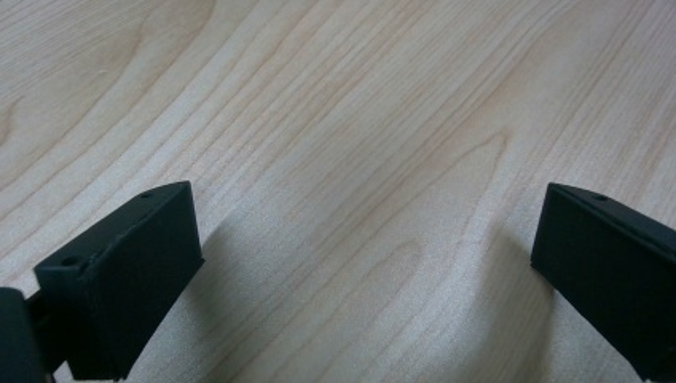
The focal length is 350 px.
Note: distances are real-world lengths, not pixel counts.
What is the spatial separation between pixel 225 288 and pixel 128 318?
31 mm

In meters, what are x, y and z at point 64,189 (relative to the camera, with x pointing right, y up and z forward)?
(-0.083, 0.001, 0.104)

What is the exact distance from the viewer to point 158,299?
71mm

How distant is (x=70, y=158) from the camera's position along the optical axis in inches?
4.26

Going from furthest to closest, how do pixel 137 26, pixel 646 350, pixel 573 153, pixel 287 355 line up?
pixel 137 26, pixel 573 153, pixel 287 355, pixel 646 350

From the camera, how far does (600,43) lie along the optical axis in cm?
12.9

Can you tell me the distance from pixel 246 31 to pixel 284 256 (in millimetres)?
88

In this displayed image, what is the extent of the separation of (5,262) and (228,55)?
0.092 m

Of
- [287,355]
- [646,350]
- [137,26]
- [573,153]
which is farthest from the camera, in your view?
[137,26]

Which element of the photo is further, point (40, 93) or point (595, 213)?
point (40, 93)

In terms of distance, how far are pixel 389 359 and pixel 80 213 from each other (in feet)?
0.317

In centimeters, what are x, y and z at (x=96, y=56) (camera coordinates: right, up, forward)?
(-8.8, 4.9, 12.5)

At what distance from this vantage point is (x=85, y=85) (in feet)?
0.394

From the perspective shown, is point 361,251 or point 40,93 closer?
point 361,251

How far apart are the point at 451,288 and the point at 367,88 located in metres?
0.070

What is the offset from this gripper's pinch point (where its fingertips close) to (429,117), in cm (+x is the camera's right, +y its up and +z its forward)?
(2.1, 3.2, 0.2)

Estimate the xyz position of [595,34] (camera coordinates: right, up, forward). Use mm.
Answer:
(99, 60, 131)

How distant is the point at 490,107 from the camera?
4.60 inches

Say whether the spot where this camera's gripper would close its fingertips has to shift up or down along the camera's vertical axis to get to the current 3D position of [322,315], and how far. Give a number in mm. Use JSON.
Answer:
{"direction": "down", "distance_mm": 25}

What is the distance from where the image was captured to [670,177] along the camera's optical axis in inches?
4.20

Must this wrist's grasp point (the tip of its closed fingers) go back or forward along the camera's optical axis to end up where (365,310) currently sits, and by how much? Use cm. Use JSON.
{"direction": "back", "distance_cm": 2.3}

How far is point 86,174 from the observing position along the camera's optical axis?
106 mm

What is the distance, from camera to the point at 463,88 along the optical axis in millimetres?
120

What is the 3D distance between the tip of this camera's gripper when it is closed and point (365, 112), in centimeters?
3.4

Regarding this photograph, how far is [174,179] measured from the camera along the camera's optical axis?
0.105 m

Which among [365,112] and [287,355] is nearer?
[287,355]

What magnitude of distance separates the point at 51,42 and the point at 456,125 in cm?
15.1
